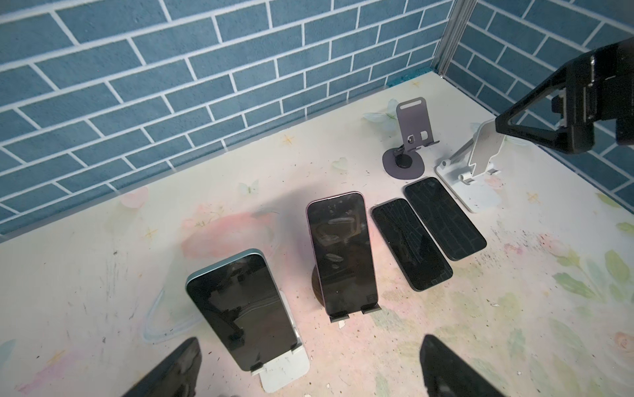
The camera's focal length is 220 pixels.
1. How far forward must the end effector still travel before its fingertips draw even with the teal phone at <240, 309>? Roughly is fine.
9 centimeters in the pointing direction.
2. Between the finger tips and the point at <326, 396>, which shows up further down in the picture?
In the picture, the point at <326, 396> appears further down.
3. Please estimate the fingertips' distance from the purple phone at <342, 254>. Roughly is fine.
Distance is 18 centimeters.
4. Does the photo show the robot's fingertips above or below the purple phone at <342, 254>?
In the photo, the robot's fingertips are below the purple phone at <342, 254>.
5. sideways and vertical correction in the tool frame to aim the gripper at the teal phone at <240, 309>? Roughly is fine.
Go 7 centimeters left and 9 centimeters down.
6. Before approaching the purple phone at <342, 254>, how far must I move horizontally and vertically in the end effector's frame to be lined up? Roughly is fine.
Shift 4 centimeters right and 8 centimeters down.
